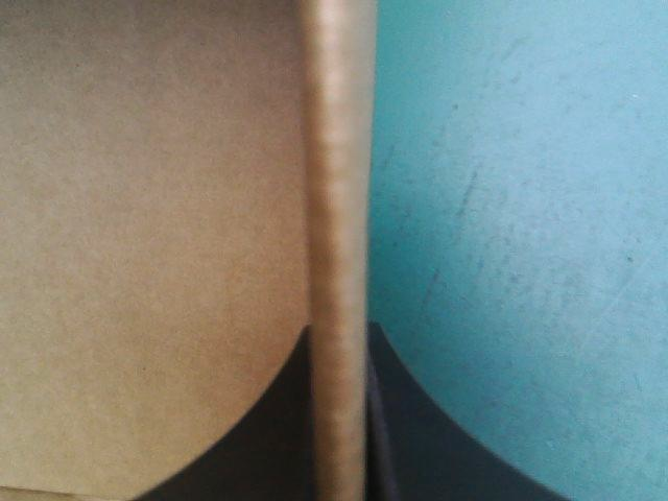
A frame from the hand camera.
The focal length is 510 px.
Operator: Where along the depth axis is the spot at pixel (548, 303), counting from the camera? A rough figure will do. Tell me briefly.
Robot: Looks like 25 cm.
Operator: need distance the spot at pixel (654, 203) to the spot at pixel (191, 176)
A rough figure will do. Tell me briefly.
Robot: Close to 21 cm.
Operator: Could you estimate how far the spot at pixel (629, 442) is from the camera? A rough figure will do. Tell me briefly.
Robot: Close to 23 cm.
